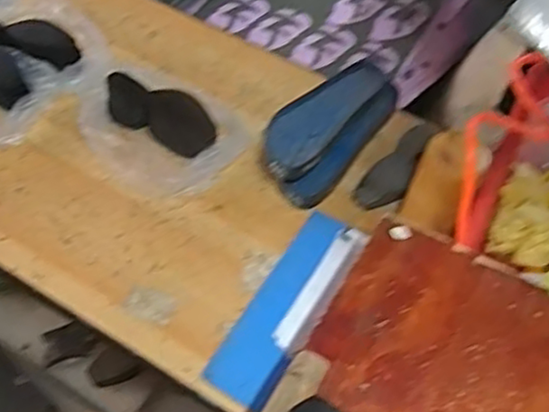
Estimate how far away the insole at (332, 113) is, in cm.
106.7
